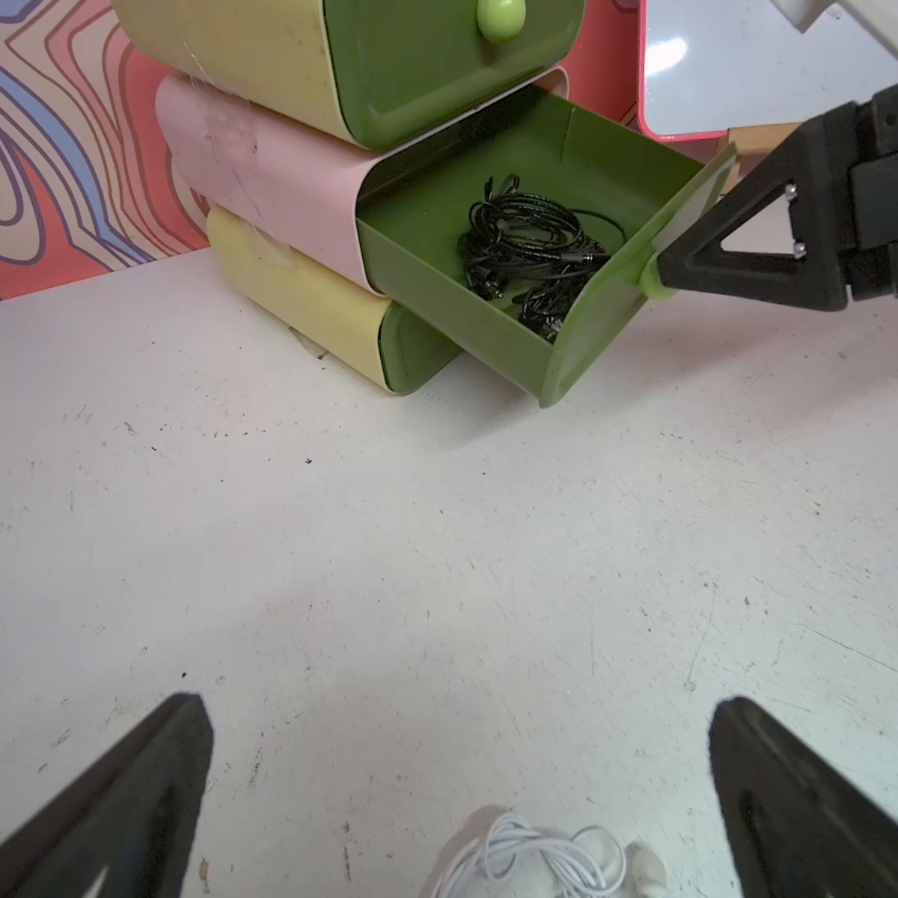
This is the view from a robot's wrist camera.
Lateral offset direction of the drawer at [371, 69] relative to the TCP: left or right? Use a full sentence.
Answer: To center on the drawer at [371, 69], the arm must translate left.
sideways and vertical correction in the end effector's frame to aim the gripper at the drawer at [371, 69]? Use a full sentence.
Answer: The in-plane displacement from the gripper axis to the drawer at [371, 69] amounts to 4.3 centimetres to the left and 12.4 centimetres up.
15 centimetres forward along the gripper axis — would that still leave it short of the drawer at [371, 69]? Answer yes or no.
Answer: yes
